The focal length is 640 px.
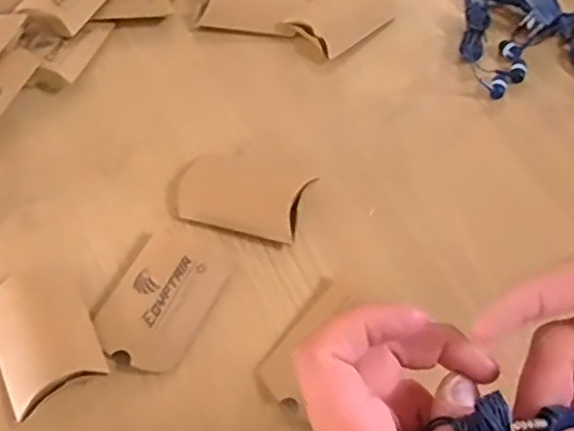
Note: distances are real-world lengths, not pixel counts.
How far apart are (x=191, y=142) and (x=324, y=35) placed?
0.141 m

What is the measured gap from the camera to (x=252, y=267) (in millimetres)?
417

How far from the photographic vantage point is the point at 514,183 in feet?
1.471

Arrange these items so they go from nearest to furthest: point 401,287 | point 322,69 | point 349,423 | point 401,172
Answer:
point 349,423 → point 401,287 → point 401,172 → point 322,69

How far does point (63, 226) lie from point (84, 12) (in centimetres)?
19.4

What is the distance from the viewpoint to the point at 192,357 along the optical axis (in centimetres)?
38.0

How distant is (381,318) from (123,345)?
202mm

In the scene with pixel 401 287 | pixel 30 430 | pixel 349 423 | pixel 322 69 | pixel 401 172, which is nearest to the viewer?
pixel 349 423

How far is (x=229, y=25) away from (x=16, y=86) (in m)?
0.172

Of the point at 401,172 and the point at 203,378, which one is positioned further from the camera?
the point at 401,172

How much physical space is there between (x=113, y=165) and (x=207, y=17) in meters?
0.160

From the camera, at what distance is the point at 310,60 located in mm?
513

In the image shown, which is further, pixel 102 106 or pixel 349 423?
pixel 102 106

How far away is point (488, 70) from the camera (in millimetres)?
500

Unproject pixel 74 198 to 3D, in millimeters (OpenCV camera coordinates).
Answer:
(-145, -12, 448)

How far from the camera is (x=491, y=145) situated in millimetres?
465

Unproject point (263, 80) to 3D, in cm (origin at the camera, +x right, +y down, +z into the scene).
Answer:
(-1.8, -10.5, 50.2)

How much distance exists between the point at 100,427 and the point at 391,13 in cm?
39.5

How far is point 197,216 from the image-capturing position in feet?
1.431

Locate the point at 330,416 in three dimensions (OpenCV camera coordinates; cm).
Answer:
(1.5, 6.8, 21.7)

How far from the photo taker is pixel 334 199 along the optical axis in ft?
1.448

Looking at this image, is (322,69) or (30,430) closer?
(30,430)

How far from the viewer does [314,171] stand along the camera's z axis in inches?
17.79
